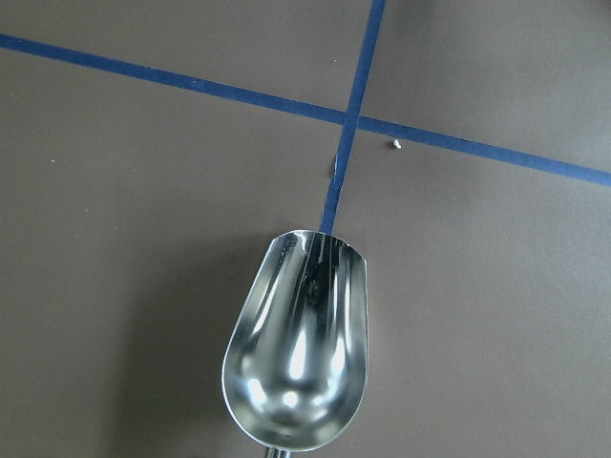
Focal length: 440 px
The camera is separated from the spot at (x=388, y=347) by three hundred thirty-nine millimetres.
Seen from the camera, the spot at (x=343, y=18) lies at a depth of three hundred forty-two millimetres.
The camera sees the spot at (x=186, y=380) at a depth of three hundred thirty-six millimetres.
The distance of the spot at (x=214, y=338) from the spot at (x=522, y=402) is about two hundred forty-two millimetres.
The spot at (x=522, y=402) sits three hundred forty millimetres from the camera.
